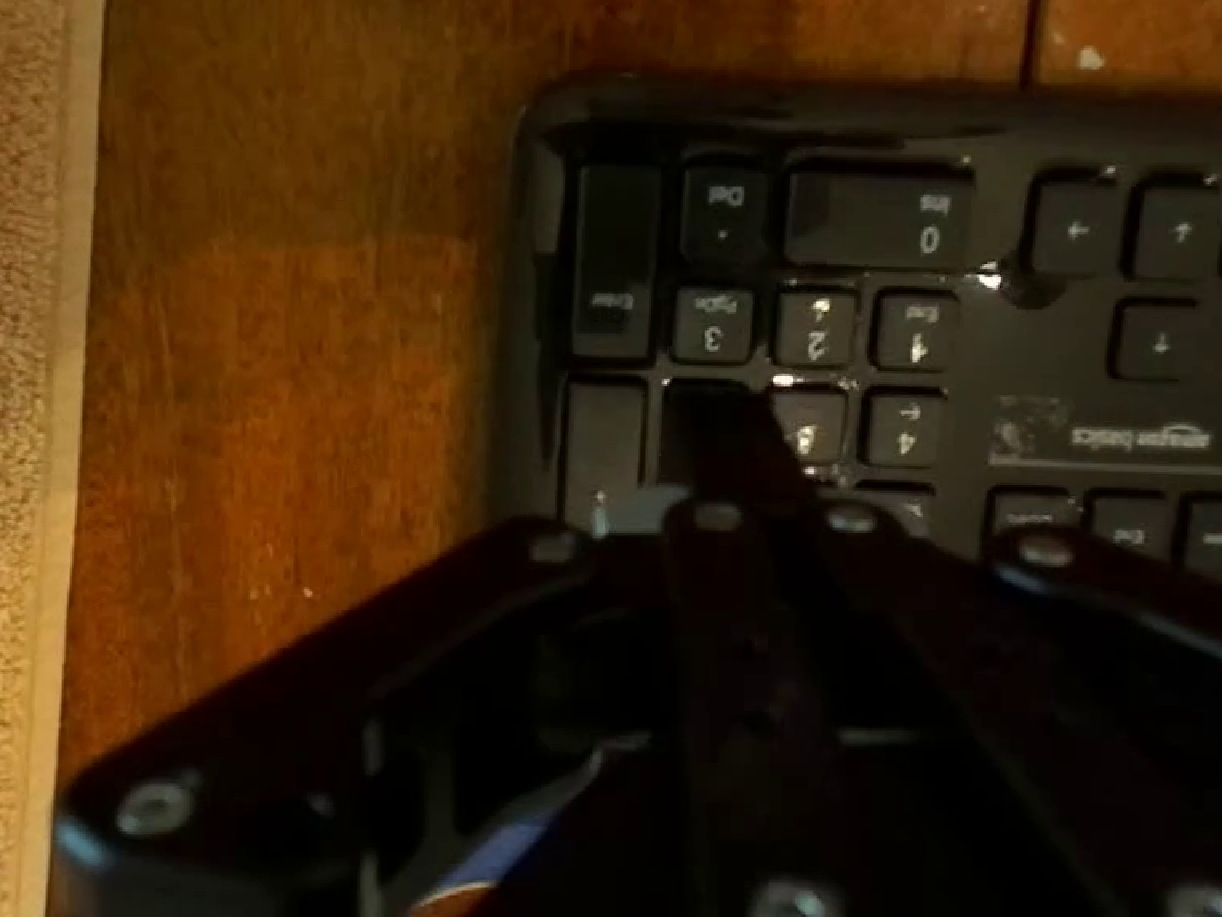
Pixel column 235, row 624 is 0 centimeters above the work surface.
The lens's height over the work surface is 23 centimeters.
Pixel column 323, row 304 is 0 centimeters above the work surface.
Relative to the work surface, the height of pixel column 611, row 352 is 2 centimeters.
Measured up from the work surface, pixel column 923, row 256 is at 2 centimeters.
